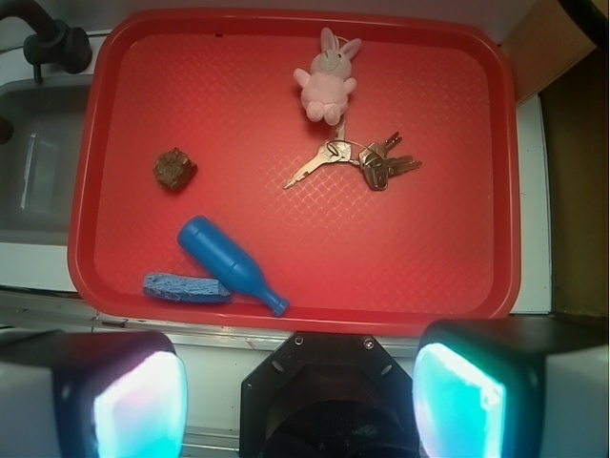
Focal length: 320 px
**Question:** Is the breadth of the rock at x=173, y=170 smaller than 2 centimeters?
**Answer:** Nope.

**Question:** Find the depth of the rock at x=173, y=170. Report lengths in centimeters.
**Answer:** 28.0 centimeters.

